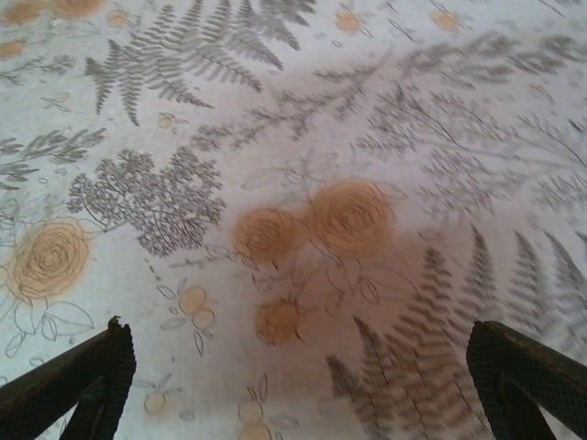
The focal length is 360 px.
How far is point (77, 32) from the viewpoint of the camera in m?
0.23

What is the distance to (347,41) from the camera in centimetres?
21.0

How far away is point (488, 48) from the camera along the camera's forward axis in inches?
7.83

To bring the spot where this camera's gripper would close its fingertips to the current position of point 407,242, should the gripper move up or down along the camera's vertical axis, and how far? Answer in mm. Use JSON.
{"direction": "up", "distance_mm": 24}

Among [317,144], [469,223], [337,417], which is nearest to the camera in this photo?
[337,417]

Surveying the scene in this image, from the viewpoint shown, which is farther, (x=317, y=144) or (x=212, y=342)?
(x=317, y=144)

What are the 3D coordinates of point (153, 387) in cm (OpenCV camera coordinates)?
(-5.7, 6.6, 14.3)

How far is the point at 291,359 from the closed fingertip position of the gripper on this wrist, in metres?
0.05

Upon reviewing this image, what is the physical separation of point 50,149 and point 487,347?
8.89 inches

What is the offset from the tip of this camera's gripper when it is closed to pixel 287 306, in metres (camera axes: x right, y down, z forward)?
(-0.005, 0.003, 0.056)

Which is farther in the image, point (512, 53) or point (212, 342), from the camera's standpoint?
point (512, 53)

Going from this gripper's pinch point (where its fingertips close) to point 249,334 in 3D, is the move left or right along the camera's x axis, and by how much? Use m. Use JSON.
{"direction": "left", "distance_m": 0.021}

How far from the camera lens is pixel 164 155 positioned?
189 millimetres

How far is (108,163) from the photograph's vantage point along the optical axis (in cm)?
19.0

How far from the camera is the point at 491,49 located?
0.20m

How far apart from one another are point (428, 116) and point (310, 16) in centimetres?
10.3

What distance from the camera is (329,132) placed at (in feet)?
0.61

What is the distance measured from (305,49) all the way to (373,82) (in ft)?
0.15

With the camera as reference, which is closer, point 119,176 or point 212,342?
point 212,342

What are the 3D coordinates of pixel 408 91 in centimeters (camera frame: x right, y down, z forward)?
(6.1, -7.1, 19.2)

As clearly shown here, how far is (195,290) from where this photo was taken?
15.8cm

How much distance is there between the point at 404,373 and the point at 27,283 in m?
0.17

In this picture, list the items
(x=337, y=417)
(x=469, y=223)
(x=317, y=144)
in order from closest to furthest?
(x=337, y=417) → (x=469, y=223) → (x=317, y=144)

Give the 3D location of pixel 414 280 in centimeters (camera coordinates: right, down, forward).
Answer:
(5.1, 2.4, 15.1)

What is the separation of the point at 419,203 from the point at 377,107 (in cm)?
5.9

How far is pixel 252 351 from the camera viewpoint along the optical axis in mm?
146

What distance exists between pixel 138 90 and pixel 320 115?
0.11 m
